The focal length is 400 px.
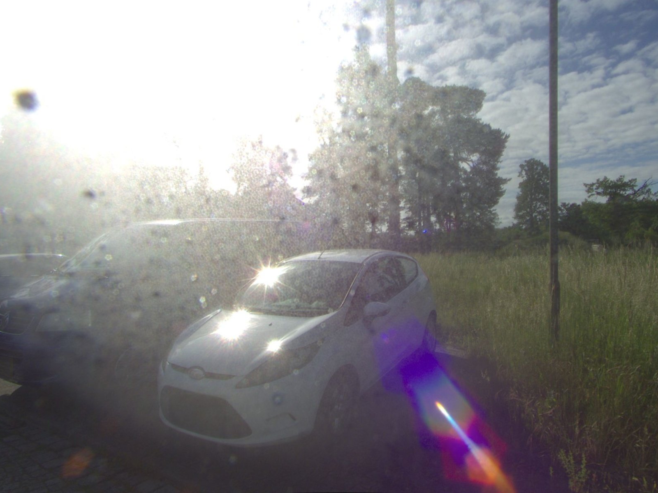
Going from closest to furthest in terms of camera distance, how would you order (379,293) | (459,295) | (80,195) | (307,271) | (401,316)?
(401,316) → (379,293) → (307,271) → (459,295) → (80,195)

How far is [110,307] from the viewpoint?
4188 millimetres

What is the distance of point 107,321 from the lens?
4.12 metres

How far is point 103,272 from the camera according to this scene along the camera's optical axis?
14.7 feet

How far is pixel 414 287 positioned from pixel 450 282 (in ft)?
21.6

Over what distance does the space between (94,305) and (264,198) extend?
66.6 metres

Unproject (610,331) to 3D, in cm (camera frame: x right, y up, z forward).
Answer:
(261, -76, 367)

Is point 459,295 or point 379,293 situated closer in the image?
point 379,293

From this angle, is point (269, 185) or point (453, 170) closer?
point (453, 170)

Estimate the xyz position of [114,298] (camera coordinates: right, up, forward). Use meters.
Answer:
(-2.20, -0.51, 4.19)

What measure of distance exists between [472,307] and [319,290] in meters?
3.63

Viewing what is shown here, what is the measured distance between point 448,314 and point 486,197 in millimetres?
39938

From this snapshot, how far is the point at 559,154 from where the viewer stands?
3944mm

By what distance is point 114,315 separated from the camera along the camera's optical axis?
4165 millimetres

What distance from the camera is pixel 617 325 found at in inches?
145

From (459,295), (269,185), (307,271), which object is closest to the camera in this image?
(307,271)

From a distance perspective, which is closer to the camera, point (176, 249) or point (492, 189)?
point (176, 249)

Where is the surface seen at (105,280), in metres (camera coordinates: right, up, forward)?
(-2.34, -0.35, 4.28)

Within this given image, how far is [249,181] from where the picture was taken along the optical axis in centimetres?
6636

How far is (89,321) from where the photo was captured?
3.89 metres

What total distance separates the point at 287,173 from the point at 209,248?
5747 cm

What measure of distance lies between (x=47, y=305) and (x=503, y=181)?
1810 inches

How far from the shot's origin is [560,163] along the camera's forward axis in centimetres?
394
